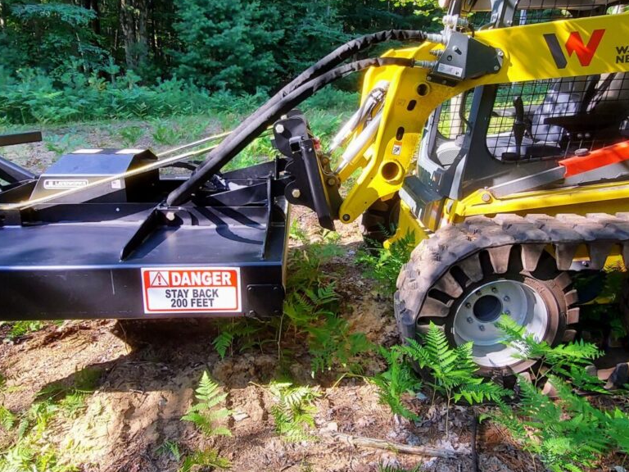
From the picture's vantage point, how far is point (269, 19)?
579 inches

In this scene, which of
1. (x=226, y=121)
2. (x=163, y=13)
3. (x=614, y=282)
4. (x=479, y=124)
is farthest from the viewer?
(x=163, y=13)

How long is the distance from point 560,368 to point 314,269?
5.63 feet

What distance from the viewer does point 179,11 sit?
1355 centimetres

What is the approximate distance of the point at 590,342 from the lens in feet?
10.1

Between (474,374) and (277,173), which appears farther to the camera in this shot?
(277,173)

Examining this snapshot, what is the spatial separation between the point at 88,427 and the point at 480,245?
6.91 feet

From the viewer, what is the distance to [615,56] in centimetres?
250

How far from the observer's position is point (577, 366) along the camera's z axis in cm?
253

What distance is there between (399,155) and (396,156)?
0.02 metres

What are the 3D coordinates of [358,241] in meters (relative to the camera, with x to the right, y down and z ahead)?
(0.41, 0.03, 4.60)

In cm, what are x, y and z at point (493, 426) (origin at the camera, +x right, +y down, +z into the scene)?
(90, 94, 254)

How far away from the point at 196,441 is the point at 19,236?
151cm

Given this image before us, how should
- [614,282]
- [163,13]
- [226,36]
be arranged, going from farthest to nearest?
[163,13] → [226,36] → [614,282]

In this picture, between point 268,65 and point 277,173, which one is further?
point 268,65

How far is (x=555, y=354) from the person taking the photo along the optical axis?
2.42 metres

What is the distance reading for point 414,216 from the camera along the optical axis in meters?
3.38

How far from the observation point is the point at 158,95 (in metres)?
11.4

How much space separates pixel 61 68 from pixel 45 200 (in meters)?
11.9

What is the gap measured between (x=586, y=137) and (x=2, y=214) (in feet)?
11.8

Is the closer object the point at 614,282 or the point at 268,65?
the point at 614,282

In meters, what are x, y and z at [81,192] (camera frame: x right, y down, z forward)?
(-1.40, -0.28, 3.00)

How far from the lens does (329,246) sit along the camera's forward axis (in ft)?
13.7
